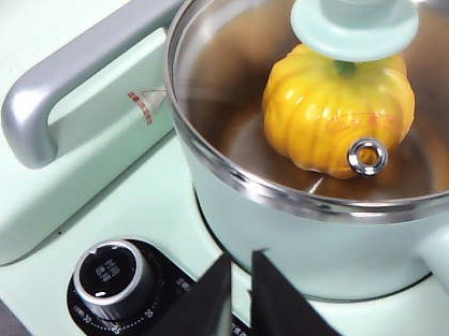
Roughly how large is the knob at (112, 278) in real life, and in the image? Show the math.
Real size ≈ 3.8 cm
Endpoints: (86, 252), (142, 308)
Size in the image = sqrt((142 - 86)^2 + (308 - 252)^2) = 79 px
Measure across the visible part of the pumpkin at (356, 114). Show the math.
Real size ≈ 7.9 cm
Endpoints: (262, 104), (411, 121)
Size in the image = sqrt((411 - 262)^2 + (121 - 104)^2) = 150 px
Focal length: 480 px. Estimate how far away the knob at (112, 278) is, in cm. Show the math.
Depth = focal length * real size / size in the image = 480 * 3.8 / 79 = 23.1 cm
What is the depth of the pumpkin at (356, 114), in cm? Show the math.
Depth = focal length * real size / size in the image = 480 * 7.9 / 150 = 25.3 cm
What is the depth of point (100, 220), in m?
0.27
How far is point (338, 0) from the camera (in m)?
0.17
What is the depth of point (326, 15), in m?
0.19
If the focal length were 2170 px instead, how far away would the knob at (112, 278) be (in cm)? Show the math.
Depth = focal length * real size / size in the image = 2170 * 3.8 / 79 = 104.4 cm
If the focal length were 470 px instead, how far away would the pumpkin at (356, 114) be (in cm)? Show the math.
Depth = focal length * real size / size in the image = 470 * 7.9 / 150 = 24.8 cm
